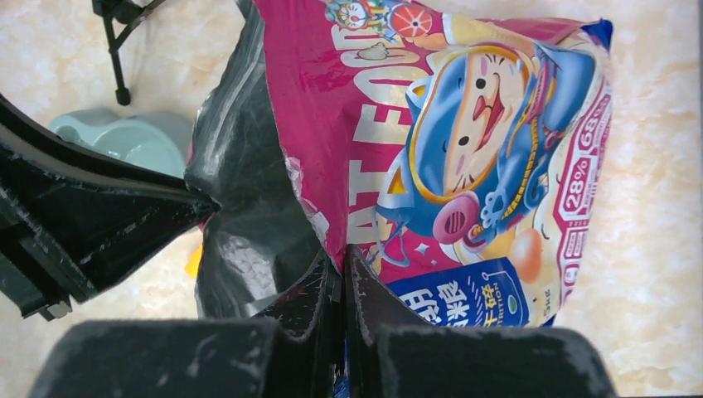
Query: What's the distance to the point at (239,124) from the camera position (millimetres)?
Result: 148 millimetres
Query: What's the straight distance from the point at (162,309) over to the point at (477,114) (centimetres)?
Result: 48.7 centimetres
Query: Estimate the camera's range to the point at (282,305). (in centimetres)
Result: 8.4 centimetres
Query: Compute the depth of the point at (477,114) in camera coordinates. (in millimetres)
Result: 183 millimetres
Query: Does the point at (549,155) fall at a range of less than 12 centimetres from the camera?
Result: No
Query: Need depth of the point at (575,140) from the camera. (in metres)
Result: 0.237 metres
